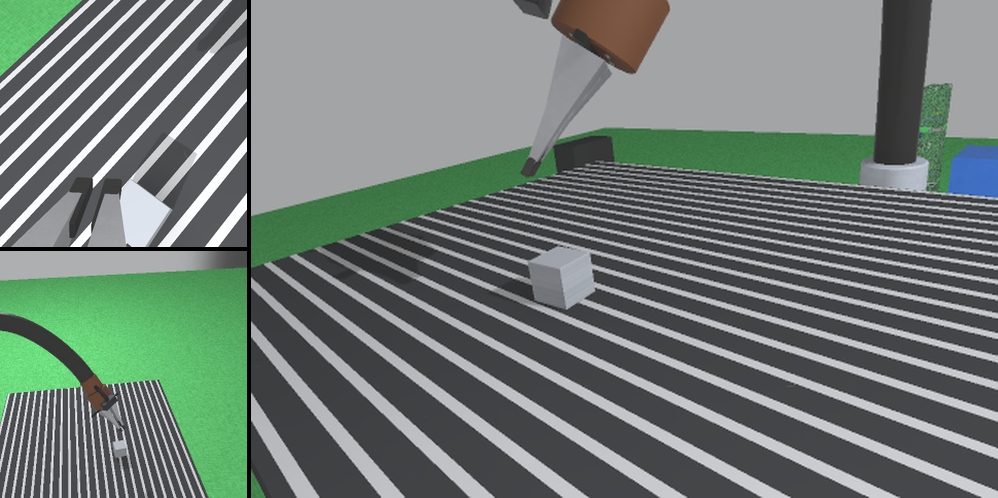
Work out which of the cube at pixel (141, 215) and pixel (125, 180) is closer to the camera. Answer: The cube at pixel (141, 215).
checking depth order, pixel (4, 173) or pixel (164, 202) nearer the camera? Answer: Pixel (164, 202).
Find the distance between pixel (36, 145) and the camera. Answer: Roughly 29.0 cm.
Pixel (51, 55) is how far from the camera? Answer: Roughly 33.3 cm.
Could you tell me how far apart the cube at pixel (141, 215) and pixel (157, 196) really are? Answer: Roughly 4.6 cm.
